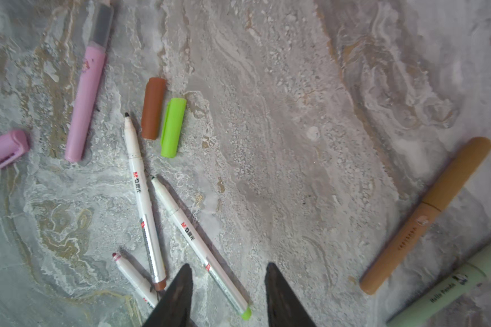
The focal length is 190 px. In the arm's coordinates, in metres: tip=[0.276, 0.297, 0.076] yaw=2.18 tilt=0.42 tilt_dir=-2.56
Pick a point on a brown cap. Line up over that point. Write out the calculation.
Brown cap: at (155, 88)
Where the gripper would land: (226, 229)
Offset right in the image ≈ -0.052 m
Offset up in the image ≈ 0.100 m
Image right, in the arm's axes = (cos(yaw), sin(yaw)) = (cos(2.18), sin(2.18)) = (-0.572, 0.820)
Image up, in the arm's axes = (-sin(yaw), cos(yaw)) = (-0.820, -0.572)
Move = offset right · image right + offset up · image up = -0.052 · (-0.572, 0.820) + 0.100 · (-0.820, -0.572) = (-0.052, -0.100) m
Goal = tip + move = (0.276, 0.297) + (-0.052, -0.100) = (0.224, 0.197) m
Distance to move = √((-0.052)² + (-0.100)²) = 0.113 m
Lined up to begin with (within 0.02 m)? 0.113 ≥ 0.02, so no
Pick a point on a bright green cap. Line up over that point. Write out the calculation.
Bright green cap: at (178, 103)
Where the gripper would land: (226, 229)
Offset right in the image ≈ -0.036 m
Offset up in the image ≈ 0.091 m
Image right, in the arm's axes = (cos(yaw), sin(yaw)) = (cos(2.18), sin(2.18)) = (-0.572, 0.820)
Image up, in the arm's axes = (-sin(yaw), cos(yaw)) = (-0.820, -0.572)
Move = offset right · image right + offset up · image up = -0.036 · (-0.572, 0.820) + 0.091 · (-0.820, -0.572) = (-0.054, -0.082) m
Goal = tip + move = (0.276, 0.297) + (-0.054, -0.082) = (0.222, 0.215) m
Distance to move = √((-0.054)² + (-0.082)²) = 0.098 m
Lined up to begin with (within 0.02 m)? 0.098 ≥ 0.02, so no
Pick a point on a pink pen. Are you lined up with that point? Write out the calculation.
Pink pen: at (95, 53)
Where the gripper would land: (226, 229)
Offset right in the image ≈ -0.095 m
Offset up in the image ≈ 0.122 m
Image right, in the arm's axes = (cos(yaw), sin(yaw)) = (cos(2.18), sin(2.18)) = (-0.572, 0.820)
Image up, in the arm's axes = (-sin(yaw), cos(yaw)) = (-0.820, -0.572)
Move = offset right · image right + offset up · image up = -0.095 · (-0.572, 0.820) + 0.122 · (-0.820, -0.572) = (-0.046, -0.148) m
Goal = tip + move = (0.276, 0.297) + (-0.046, -0.148) = (0.230, 0.149) m
Distance to move = √((-0.046)² + (-0.148)²) = 0.155 m
Lined up (within 0.02 m)? 0.155 ≥ 0.02, so no
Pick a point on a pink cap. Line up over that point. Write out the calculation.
Pink cap: at (10, 147)
Where the gripper would land: (226, 229)
Offset right in the image ≈ -0.164 m
Offset up in the image ≈ 0.060 m
Image right, in the arm's axes = (cos(yaw), sin(yaw)) = (cos(2.18), sin(2.18)) = (-0.572, 0.820)
Image up, in the arm's axes = (-sin(yaw), cos(yaw)) = (-0.820, -0.572)
Move = offset right · image right + offset up · image up = -0.164 · (-0.572, 0.820) + 0.060 · (-0.820, -0.572) = (0.045, -0.169) m
Goal = tip + move = (0.276, 0.297) + (0.045, -0.169) = (0.321, 0.128) m
Distance to move = √(0.045² + (-0.169)²) = 0.175 m
Lined up to begin with (within 0.02 m)? 0.175 ≥ 0.02, so no
